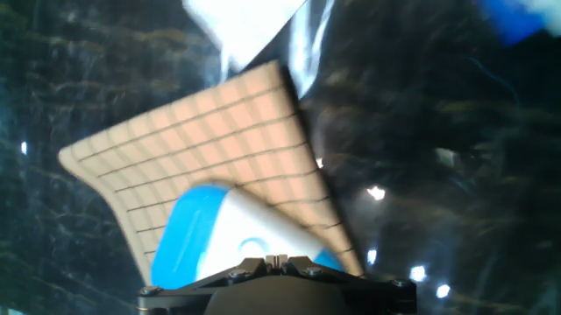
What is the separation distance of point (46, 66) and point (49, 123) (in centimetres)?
6.1

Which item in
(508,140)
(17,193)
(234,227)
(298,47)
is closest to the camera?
(508,140)

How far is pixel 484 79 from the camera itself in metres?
0.264

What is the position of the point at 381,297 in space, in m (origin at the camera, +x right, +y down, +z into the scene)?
(0.030, 0.043, 0.120)

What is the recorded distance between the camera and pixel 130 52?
14.23 inches

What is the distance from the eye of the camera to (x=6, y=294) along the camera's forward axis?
1.735ft

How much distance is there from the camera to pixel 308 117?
1.030 feet

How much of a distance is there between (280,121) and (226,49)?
77mm

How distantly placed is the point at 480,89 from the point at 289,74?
13.6 centimetres

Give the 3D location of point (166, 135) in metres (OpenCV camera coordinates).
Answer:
(-0.099, -0.016, 0.338)

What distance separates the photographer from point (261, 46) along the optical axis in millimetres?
313

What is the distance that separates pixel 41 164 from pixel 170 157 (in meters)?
0.188

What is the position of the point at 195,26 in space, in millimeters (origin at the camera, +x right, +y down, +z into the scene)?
(-73, -106, 331)

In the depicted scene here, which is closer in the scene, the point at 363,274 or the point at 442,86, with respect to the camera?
the point at 442,86

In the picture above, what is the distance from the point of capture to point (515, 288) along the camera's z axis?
0.950 ft

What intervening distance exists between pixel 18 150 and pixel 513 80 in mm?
488

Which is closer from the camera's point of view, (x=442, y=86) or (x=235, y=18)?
(x=442, y=86)

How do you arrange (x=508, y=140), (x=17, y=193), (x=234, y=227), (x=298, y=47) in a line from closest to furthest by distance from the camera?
(x=508, y=140), (x=298, y=47), (x=234, y=227), (x=17, y=193)

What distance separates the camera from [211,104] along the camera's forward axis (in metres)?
0.314

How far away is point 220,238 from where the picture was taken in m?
0.329

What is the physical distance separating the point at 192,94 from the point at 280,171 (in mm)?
105

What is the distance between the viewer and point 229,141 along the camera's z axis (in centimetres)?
32.9

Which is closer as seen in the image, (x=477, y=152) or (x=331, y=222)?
(x=477, y=152)
